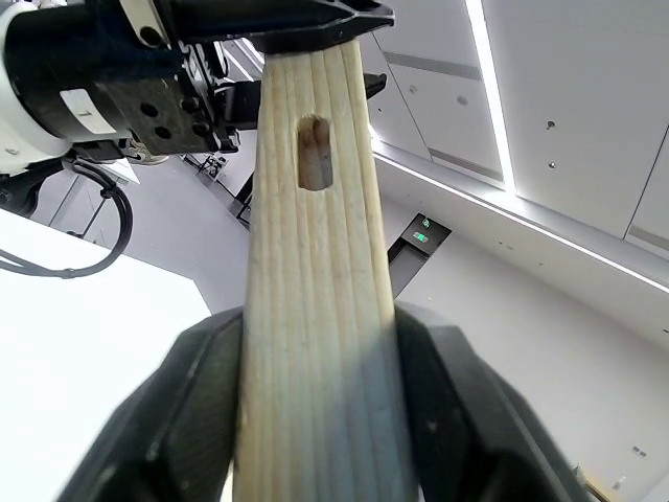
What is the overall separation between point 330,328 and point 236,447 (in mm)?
35

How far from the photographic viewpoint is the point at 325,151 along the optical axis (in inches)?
4.25

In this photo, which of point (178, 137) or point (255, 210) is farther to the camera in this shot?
point (178, 137)

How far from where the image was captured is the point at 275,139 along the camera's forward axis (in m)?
0.107

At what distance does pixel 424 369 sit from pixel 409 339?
0.45 inches

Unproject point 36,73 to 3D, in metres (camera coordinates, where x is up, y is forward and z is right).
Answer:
(0.082, 0.125, -0.119)

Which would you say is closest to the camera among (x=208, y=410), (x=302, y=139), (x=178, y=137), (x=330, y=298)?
(x=208, y=410)

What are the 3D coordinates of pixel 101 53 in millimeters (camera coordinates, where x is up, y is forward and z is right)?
(85, 120, -88)

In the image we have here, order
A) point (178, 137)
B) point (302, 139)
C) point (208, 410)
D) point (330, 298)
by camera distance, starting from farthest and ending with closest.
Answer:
point (178, 137) > point (302, 139) > point (330, 298) > point (208, 410)

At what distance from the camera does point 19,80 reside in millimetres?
126

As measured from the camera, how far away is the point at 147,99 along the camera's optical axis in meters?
0.129

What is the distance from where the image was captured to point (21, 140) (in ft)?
0.465

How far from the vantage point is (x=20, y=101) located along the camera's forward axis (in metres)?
0.132

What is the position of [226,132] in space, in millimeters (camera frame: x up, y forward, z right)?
(72, 159, -52)

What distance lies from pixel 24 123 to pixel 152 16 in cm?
8.1

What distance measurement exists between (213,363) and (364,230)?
0.053 meters

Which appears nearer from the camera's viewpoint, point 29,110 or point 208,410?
point 208,410

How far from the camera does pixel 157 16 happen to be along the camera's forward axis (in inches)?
4.40

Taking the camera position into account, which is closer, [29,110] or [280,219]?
[280,219]

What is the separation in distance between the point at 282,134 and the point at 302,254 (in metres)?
0.046

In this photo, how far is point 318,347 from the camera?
0.081 metres

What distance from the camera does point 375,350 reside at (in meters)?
0.079

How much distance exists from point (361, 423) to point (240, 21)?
0.138 metres
